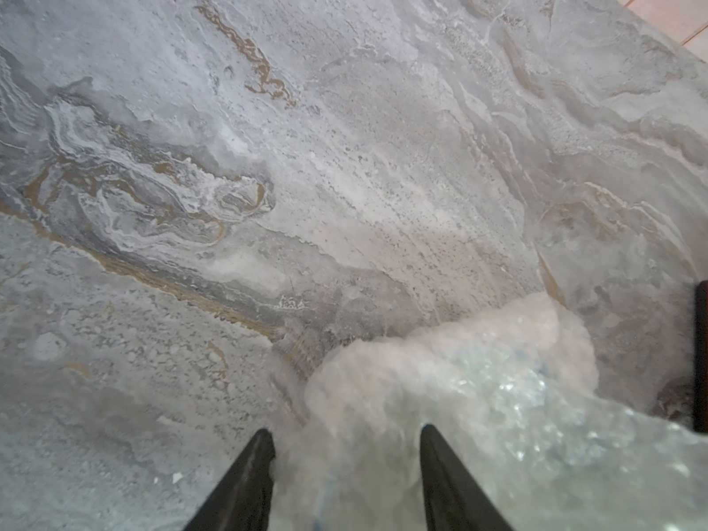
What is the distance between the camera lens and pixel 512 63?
22.2 cm

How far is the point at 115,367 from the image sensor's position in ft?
0.388

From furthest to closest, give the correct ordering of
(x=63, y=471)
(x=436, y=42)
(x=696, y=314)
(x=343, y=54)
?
(x=696, y=314) → (x=436, y=42) → (x=343, y=54) → (x=63, y=471)

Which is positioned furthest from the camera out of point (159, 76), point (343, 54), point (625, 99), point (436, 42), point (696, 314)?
point (625, 99)

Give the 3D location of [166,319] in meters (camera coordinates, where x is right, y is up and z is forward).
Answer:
(-0.081, -0.022, 0.127)

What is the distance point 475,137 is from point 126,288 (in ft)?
0.687

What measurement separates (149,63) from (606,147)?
1.007 feet

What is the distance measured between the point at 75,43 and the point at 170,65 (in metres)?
0.040

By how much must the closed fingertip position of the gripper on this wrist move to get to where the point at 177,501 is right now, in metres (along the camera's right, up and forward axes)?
(-0.068, -0.036, 0.021)

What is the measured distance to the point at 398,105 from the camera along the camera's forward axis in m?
0.185

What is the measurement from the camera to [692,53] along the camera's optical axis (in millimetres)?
299

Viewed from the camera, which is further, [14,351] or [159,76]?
[159,76]

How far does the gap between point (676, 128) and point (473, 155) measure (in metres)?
0.219

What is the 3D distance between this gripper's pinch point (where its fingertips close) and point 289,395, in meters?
0.049

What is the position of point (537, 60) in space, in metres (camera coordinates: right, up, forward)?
(0.139, 0.145, 0.231)

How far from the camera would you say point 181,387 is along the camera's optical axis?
0.124m

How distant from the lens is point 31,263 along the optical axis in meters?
0.117

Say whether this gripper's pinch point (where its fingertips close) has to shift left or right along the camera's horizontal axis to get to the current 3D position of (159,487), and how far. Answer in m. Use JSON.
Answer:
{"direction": "left", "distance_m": 0.075}

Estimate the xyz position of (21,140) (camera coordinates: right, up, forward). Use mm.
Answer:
(-142, 50, 125)

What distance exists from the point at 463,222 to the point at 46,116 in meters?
0.212

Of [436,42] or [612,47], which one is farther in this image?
[612,47]

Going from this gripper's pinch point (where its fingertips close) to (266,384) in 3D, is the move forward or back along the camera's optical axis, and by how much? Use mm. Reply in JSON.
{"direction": "forward", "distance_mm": 39}

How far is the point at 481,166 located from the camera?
194 mm

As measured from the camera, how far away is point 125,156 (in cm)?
13.5

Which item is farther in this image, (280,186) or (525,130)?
(525,130)

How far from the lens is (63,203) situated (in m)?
0.124
